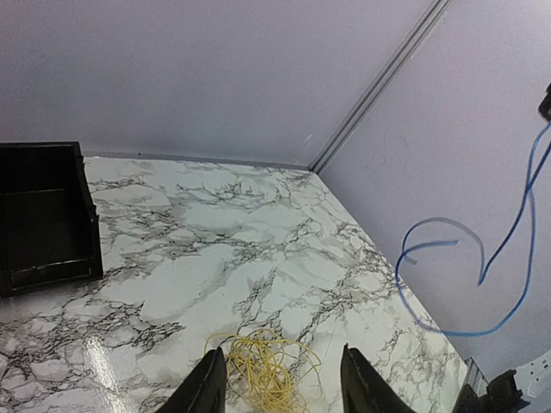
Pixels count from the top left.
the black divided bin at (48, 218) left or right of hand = left
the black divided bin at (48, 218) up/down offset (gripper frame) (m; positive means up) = -0.044
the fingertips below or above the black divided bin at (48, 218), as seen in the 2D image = below
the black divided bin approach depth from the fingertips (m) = 0.202
